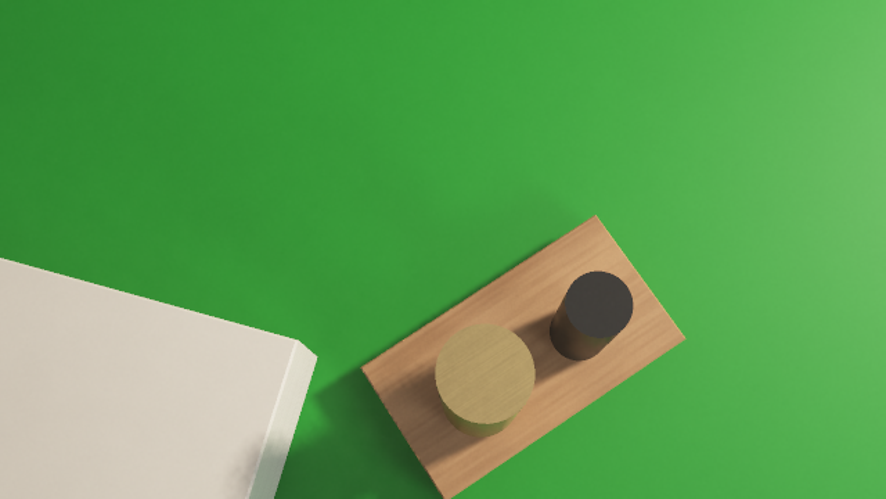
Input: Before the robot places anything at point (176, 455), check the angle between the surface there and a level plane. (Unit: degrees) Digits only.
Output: 0
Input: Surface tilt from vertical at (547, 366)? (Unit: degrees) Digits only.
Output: 90
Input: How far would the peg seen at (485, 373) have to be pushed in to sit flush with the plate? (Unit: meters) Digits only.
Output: 0.070
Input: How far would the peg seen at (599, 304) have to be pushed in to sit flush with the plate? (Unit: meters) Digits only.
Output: 0.051
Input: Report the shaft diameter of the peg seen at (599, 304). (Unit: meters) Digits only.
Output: 0.020
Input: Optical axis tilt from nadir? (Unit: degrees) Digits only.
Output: 14
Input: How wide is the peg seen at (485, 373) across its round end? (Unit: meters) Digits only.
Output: 0.026
